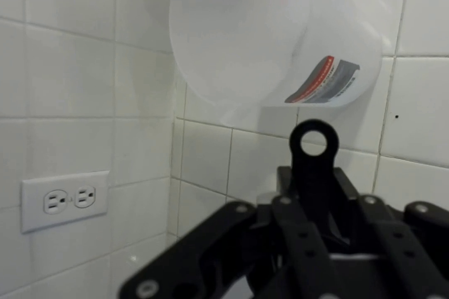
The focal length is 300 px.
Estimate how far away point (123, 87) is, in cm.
47.5
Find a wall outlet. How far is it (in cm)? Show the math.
Pixel: (64, 198)
Opposite edges: (62, 175), (67, 221)
Apparent span = sqrt((67 - 62)^2 + (221 - 175)^2) = 46 px
Actual span: about 6.9 cm
Distance from the camera = focal length * actual span / apparent span = 300 * 6.9 / 46 = 45.0 cm
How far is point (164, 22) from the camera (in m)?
0.520
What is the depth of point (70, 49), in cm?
40.4
